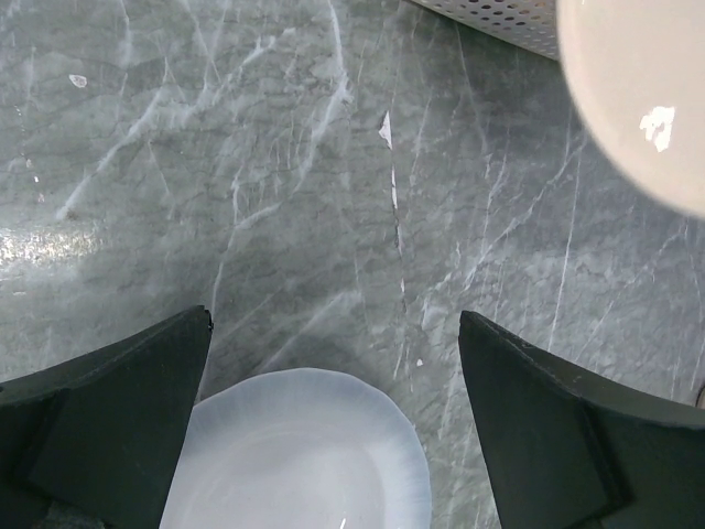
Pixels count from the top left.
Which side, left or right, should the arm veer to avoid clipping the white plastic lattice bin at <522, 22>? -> Left.
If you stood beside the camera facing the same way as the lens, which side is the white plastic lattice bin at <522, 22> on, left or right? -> Right.
